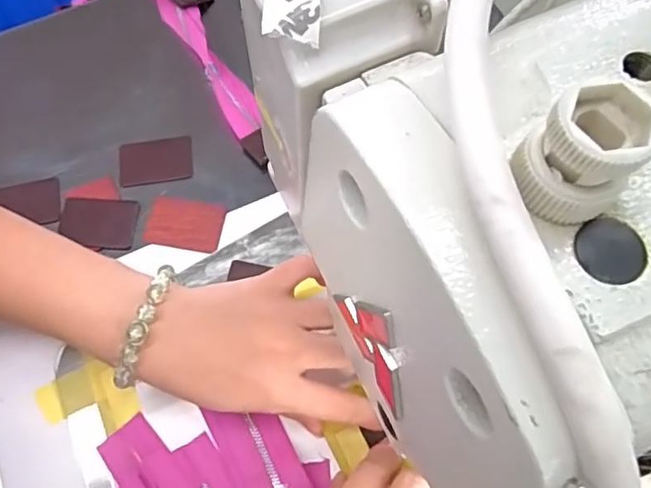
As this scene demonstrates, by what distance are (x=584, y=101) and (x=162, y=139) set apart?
1.189ft

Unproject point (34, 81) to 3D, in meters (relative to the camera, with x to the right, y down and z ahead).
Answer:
(-0.228, -0.127, 0.439)

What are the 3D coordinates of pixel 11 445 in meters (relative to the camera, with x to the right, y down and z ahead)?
(-0.183, 0.117, 0.339)

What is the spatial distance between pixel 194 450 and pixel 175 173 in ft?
0.606

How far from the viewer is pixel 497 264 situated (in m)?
0.106

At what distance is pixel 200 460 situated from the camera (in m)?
0.341

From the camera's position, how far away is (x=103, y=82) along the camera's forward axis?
43.9 centimetres

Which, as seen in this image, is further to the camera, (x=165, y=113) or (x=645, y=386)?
(x=165, y=113)

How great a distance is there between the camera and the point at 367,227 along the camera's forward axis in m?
0.138

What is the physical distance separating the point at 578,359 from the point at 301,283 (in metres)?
0.244

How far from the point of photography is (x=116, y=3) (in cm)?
46.5

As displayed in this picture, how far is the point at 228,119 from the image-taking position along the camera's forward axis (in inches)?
16.54

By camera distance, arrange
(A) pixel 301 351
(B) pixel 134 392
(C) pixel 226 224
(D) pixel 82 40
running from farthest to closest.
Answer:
(D) pixel 82 40, (C) pixel 226 224, (B) pixel 134 392, (A) pixel 301 351

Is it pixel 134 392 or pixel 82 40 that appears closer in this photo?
pixel 134 392

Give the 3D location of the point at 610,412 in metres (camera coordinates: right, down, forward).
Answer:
(0.045, 0.027, 0.097)

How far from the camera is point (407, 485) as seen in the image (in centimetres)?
28.9

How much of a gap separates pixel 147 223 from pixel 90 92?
5.00 inches

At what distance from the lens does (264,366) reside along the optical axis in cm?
30.9

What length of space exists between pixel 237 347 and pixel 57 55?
0.972ft

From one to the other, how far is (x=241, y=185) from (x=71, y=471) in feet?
0.675

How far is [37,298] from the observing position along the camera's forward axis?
30.0cm

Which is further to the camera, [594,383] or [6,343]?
[6,343]

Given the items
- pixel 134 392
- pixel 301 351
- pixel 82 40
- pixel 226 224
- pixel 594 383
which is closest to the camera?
pixel 594 383
